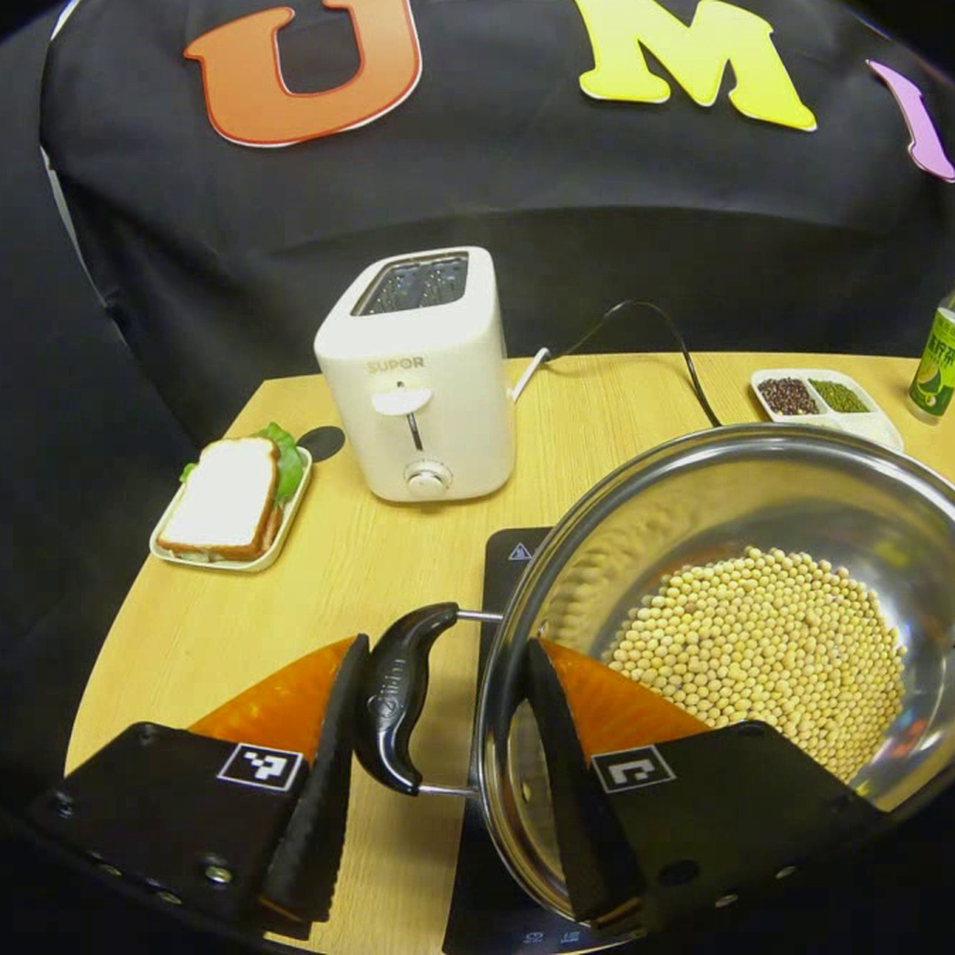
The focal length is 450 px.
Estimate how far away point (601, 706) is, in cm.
9.2
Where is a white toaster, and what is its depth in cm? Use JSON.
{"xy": [413, 329], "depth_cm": 25.4}
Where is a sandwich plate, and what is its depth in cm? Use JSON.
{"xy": [179, 560], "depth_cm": 30.1}
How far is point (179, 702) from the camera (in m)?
0.221
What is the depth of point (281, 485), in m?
0.347
